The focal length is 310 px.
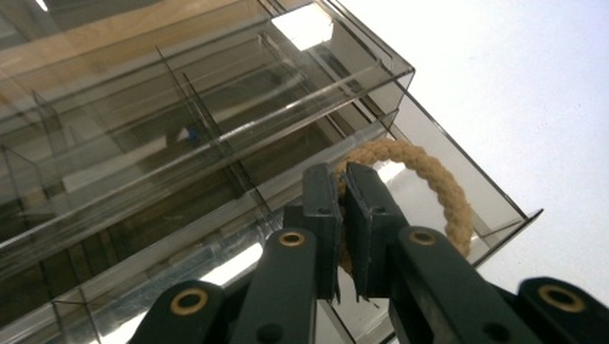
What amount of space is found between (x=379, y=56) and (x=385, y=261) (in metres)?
0.092

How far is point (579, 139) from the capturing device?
24.7 centimetres

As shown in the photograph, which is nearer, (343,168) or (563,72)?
(343,168)

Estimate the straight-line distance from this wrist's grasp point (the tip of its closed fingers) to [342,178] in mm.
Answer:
20

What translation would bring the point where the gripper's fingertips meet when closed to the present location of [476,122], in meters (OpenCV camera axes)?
(0.129, -0.048, 0.137)

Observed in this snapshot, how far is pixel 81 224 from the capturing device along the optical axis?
0.093m

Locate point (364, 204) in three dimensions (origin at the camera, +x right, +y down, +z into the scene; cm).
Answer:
(1.5, 0.8, 7.9)

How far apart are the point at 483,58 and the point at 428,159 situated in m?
0.249

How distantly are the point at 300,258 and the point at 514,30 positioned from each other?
0.360 meters

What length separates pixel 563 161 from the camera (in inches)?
9.32

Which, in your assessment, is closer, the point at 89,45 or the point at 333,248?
the point at 333,248

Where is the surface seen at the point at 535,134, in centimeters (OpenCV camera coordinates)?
(18.5, -3.1, 24.8)

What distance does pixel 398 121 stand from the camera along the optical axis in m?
0.141

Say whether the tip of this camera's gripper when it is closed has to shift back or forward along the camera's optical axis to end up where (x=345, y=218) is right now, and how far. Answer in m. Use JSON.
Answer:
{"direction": "back", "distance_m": 0.022}

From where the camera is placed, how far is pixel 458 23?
310 millimetres

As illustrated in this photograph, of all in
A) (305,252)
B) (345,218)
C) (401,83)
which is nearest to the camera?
(305,252)

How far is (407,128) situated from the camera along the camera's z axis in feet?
0.456

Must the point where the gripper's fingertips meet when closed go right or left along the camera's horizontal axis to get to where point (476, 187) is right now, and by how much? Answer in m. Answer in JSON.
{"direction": "right", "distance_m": 0.053}

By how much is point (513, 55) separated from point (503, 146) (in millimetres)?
112

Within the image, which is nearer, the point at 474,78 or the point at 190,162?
the point at 190,162

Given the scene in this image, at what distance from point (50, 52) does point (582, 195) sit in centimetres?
45.2

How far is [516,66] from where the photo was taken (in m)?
0.284

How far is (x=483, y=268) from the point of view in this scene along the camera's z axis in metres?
0.195

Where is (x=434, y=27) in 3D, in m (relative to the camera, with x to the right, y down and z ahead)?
(0.128, -0.142, 0.305)

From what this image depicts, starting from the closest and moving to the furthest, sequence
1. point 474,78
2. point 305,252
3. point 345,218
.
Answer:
point 305,252 → point 345,218 → point 474,78

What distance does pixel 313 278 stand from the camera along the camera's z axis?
6.0 cm

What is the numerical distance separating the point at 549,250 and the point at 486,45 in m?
0.197
